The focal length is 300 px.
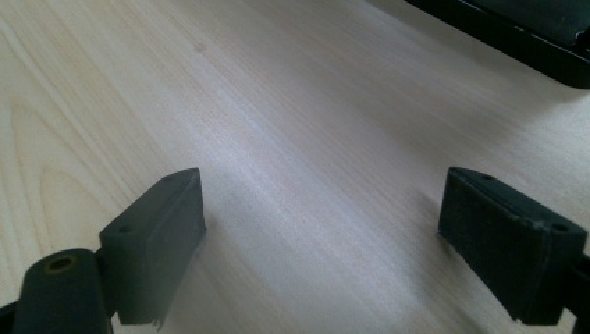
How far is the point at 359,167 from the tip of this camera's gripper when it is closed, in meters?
0.017

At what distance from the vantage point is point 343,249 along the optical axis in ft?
0.323

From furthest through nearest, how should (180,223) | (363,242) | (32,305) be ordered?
1. (363,242)
2. (180,223)
3. (32,305)

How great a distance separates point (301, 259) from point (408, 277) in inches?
1.33

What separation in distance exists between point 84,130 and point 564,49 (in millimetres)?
202

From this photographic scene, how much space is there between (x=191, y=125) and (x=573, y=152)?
0.490 ft

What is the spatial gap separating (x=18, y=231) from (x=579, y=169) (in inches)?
7.92

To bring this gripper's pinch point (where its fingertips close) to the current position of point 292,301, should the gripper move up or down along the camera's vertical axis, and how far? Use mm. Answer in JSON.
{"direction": "down", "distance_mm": 34}

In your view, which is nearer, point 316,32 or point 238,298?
point 238,298

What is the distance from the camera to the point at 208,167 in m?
0.114

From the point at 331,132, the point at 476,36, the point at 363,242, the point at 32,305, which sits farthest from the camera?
the point at 476,36

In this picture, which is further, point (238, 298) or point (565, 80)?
point (565, 80)

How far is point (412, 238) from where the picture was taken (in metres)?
0.100

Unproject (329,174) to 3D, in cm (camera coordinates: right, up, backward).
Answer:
(1.3, -0.3, -11.2)

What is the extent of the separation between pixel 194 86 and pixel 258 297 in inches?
3.63

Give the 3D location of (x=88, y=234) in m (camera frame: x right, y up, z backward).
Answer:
(-0.070, -0.023, -0.102)

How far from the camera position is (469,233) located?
77 millimetres

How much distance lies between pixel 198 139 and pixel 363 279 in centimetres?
8.0

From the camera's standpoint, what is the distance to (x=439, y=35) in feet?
0.481

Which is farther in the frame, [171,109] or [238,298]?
[171,109]

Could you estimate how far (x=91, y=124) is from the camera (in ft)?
0.409

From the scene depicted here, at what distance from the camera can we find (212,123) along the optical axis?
0.124 m

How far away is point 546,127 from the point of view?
0.120 meters

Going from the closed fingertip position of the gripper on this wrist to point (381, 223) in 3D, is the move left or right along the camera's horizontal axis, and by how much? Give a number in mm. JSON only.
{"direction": "right", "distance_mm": 21}

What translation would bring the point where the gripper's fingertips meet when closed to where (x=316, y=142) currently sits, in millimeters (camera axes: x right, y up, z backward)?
(0, 16, -6)

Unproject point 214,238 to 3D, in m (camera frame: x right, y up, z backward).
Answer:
(-0.027, -0.024, -0.101)

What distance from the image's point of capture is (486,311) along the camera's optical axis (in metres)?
0.089
